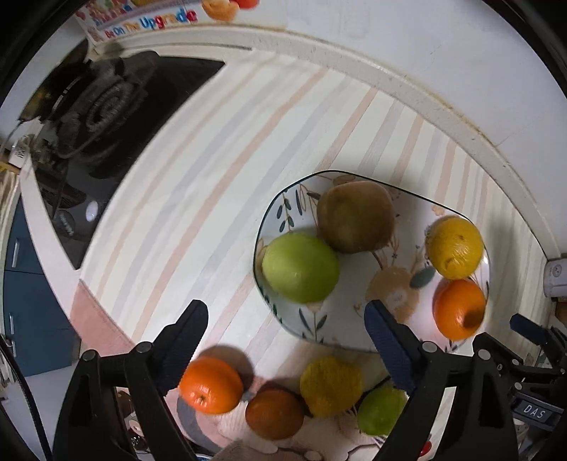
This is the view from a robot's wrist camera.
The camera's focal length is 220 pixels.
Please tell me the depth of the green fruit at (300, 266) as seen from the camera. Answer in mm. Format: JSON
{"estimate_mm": 150}

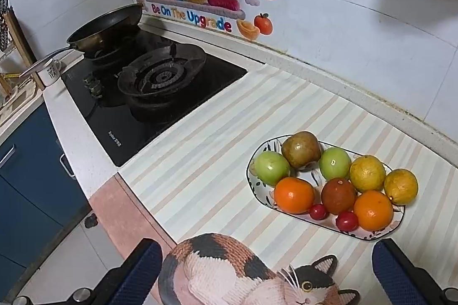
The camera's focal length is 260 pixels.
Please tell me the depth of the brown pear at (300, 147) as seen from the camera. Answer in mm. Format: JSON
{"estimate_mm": 412}

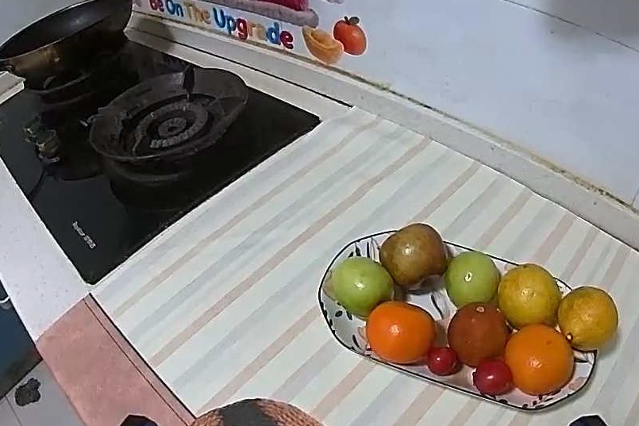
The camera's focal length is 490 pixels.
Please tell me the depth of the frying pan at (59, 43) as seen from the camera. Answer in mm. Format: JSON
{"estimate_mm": 684}

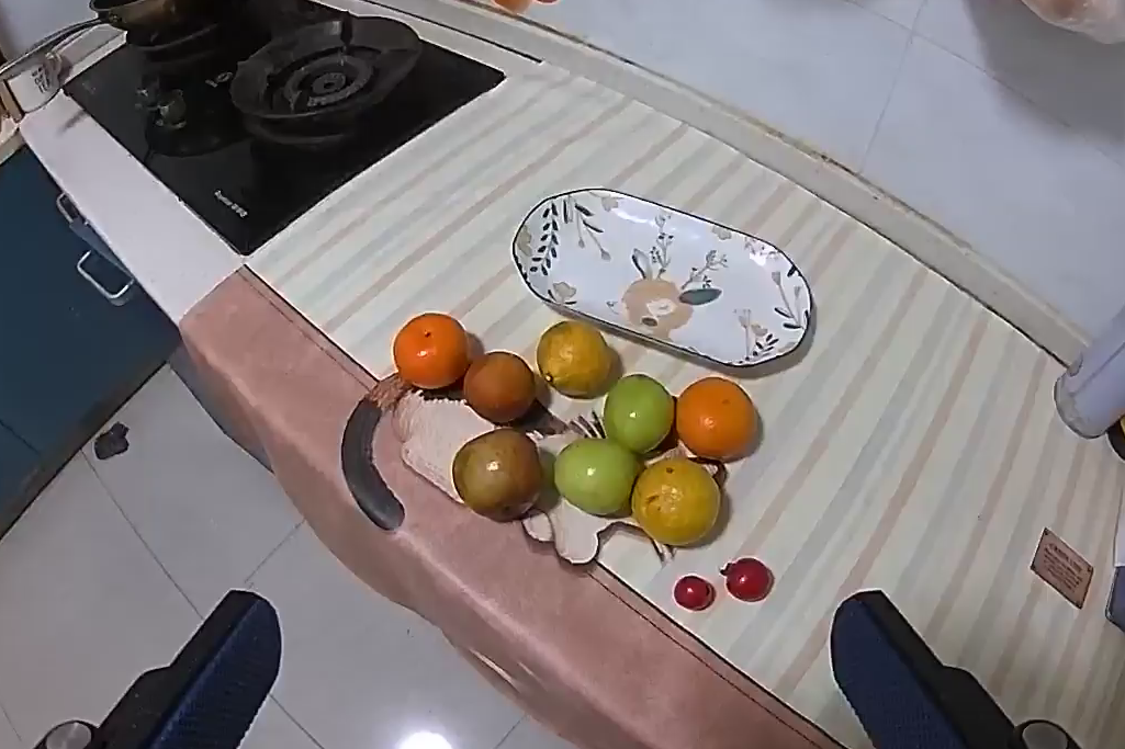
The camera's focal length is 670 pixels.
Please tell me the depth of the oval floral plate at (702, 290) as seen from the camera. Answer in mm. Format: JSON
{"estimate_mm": 610}

